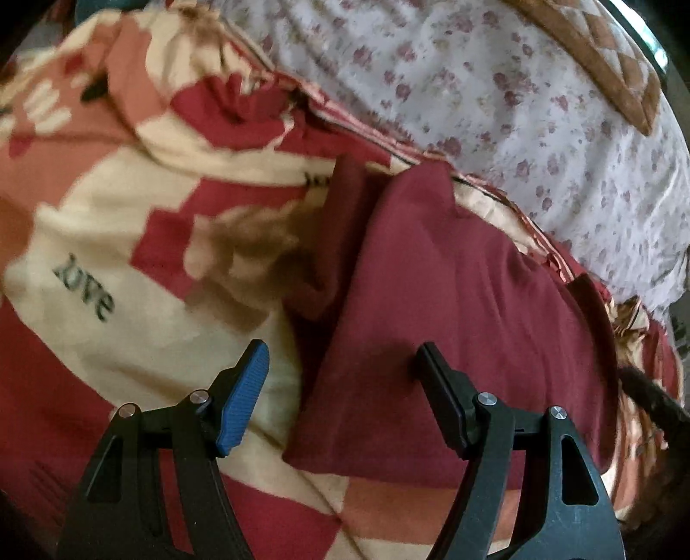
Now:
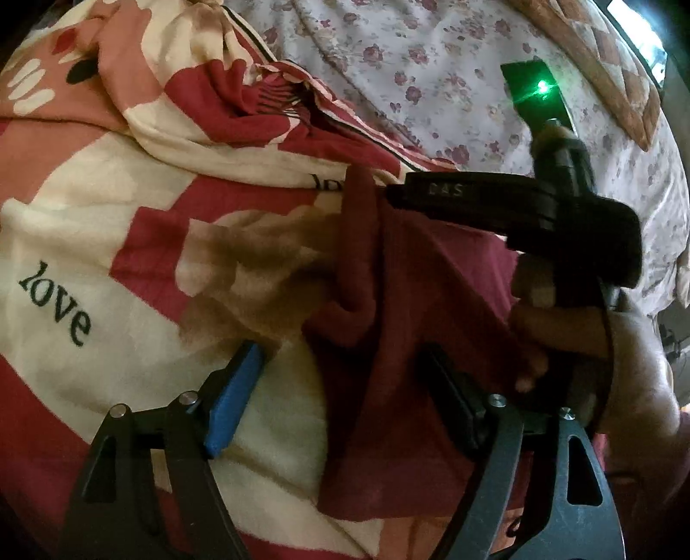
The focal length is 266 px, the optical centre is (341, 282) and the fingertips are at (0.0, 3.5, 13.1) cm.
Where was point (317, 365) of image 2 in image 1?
[294, 335]
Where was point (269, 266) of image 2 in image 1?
[261, 253]
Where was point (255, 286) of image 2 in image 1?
[249, 269]
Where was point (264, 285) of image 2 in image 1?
[256, 268]
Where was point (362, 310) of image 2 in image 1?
[326, 289]
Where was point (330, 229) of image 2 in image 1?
[316, 220]
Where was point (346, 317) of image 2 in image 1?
[315, 295]
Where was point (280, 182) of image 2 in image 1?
[274, 180]
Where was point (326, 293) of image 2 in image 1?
[307, 273]
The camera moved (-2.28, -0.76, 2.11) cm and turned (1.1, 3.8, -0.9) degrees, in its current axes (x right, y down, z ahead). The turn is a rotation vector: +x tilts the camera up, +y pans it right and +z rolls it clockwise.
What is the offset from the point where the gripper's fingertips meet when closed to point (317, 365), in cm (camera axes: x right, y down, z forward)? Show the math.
In image 1: (294, 335)
Lens distortion: small
Without the rotation = (294, 335) rotated by (-1.1, -3.8, 0.9) degrees = (274, 340)
Disparity in x = 274 - 317 = -43 px
Pixels from centre = 274 - 341 = -67 px
Depth = (focal length * move right - pixels from centre * move ahead) / disparity = (266 * (-2.28) - (-67) * 2.11) / (-43) = (-606.48 - (-141.37)) / (-43) = -465.11 / (-43) = 10.8 cm
Right of the camera = (x - centre x) * depth / focal length = (317 - 341) * 10.8 / 266 = -1.0 cm
Down from the camera = (y - centre y) * depth / focal length = (365 - 282) * 10.8 / 266 = 3.4 cm
From the fingertips = (right, down, depth) - fingertips = (-1.0, 3.4, 10.8) - (0.0, 3.5, 13.1) = (-1.0, -0.1, -2.3) cm
Between the fingers? yes
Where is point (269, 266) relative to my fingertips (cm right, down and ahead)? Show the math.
In image 1: (261, 253)
Lens distortion: too large to triangulate
Estimated depth: about 13.6 cm
Right of the camera = (x - centre x) * depth / focal length = (269 - 341) * 13.6 / 266 = -3.7 cm
Down from the camera = (y - centre y) * depth / focal length = (266 - 282) * 13.6 / 266 = -0.8 cm
From the fingertips = (right, down, depth) - fingertips = (-3.7, -0.8, 13.6) - (0.0, 3.5, 13.1) = (-3.7, -4.3, 0.5) cm
Between the fingers? no
